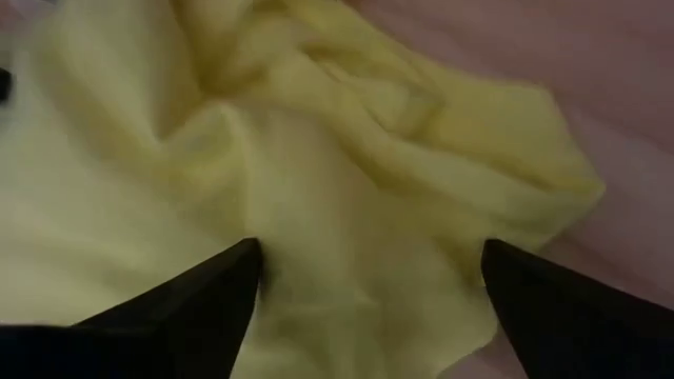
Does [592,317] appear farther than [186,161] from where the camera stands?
No

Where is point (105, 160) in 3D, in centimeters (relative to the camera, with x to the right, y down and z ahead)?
(-8.8, -1.2, 12.8)

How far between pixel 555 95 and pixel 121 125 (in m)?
0.154

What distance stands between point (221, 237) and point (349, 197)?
1.87 inches

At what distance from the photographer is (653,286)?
0.101m

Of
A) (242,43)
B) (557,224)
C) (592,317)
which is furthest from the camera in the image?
(242,43)

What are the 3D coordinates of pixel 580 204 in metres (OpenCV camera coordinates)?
(0.074, 0.004, 0.105)

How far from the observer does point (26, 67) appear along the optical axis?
0.421 feet

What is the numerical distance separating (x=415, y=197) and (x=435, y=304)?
0.036 metres

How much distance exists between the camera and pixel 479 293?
11.2cm

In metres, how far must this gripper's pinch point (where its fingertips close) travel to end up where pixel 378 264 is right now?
0.006

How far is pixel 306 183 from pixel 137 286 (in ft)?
0.255

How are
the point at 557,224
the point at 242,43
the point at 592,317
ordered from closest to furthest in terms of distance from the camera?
the point at 592,317 → the point at 557,224 → the point at 242,43

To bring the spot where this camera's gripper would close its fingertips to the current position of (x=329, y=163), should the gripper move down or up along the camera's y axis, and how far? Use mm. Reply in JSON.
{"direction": "up", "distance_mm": 28}

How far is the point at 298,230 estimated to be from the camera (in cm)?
11.2

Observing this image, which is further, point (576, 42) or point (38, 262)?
point (38, 262)

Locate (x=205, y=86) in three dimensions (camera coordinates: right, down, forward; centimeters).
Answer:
(-5.3, -4.2, 13.6)

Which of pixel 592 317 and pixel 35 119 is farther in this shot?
pixel 35 119

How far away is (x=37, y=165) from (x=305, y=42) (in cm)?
11.8

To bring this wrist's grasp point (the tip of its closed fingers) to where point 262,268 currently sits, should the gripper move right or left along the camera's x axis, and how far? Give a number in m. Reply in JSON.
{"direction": "left", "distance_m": 0.035}

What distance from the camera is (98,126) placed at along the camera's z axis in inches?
5.07

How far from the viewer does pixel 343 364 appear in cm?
11.5

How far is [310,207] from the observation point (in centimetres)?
11.1

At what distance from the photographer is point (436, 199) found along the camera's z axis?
11.7 centimetres

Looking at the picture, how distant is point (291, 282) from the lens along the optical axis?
0.371 ft

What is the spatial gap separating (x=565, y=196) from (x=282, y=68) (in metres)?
0.106

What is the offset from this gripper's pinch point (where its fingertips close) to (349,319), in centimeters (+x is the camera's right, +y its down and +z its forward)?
(-0.7, 2.3, 0.3)
